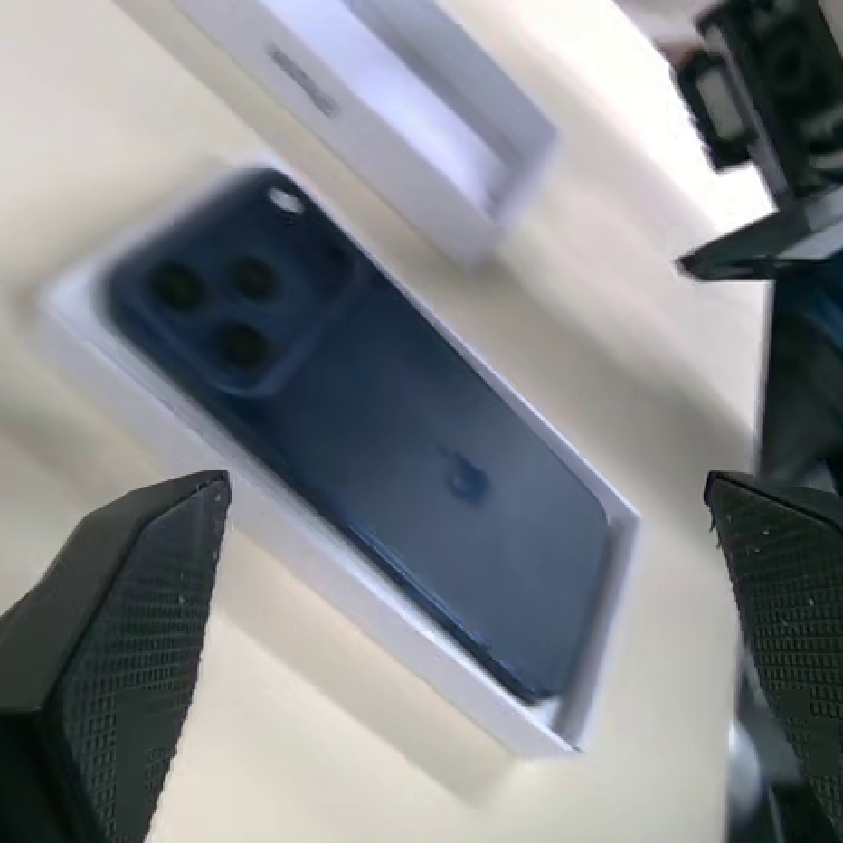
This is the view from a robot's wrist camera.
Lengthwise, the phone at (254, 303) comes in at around 15.4cm.
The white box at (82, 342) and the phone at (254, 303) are 4.1cm apart.
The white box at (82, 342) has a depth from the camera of 15.3cm.
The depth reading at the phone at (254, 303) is 17.5cm.
